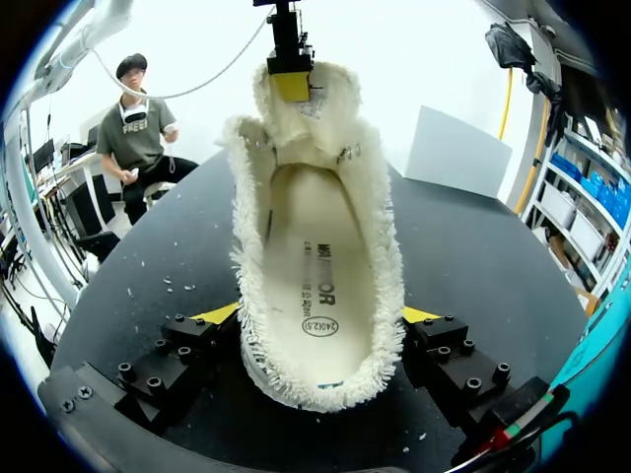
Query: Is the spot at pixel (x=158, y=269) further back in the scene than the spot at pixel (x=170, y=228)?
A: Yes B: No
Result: B
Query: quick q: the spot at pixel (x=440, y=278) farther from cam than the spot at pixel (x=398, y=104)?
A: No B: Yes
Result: A
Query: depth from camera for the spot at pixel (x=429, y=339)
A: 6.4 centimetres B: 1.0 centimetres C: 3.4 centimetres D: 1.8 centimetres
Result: A
